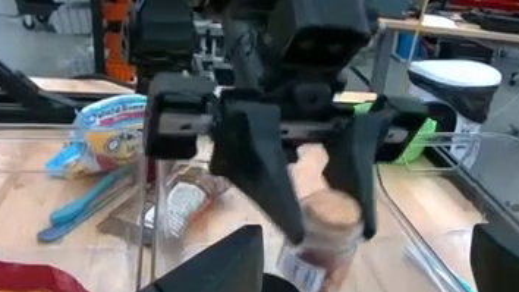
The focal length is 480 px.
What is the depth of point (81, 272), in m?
0.373
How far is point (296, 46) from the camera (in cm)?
27.1
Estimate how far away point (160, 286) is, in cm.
7.3
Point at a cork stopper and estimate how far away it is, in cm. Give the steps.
Pixel: (329, 207)
Edge pixels: (302, 210), (359, 210)
Apparent size = 359 - 302 = 57 px
True size ≈ 3.2 cm
Depth = focal length × true size / apparent size = 480 × 3.2 / 57 = 26.9 cm
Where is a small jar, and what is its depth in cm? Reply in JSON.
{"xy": [313, 263], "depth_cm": 24.6}
